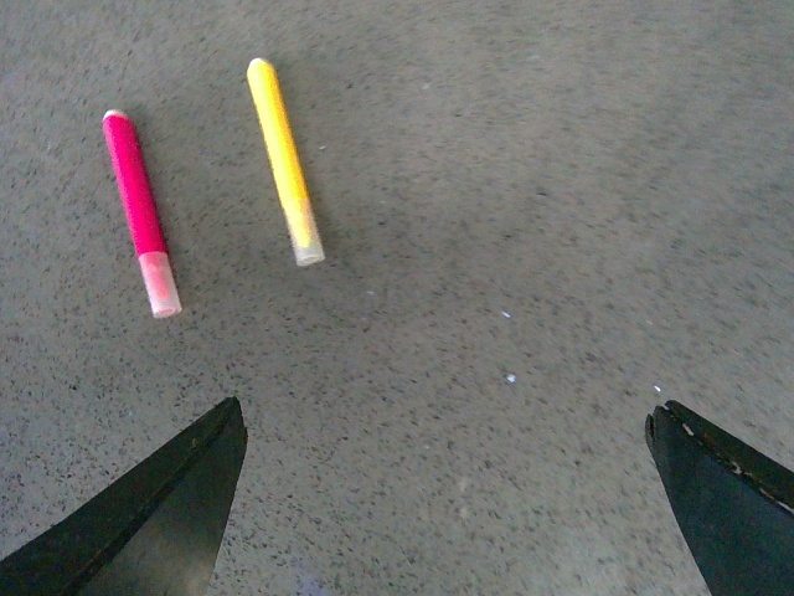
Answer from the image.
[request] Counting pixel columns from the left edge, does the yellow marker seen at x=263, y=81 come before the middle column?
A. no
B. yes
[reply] B
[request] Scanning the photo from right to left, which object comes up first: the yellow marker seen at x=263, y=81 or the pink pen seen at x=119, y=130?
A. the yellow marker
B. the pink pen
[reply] A
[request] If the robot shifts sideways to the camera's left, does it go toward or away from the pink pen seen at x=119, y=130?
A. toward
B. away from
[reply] A
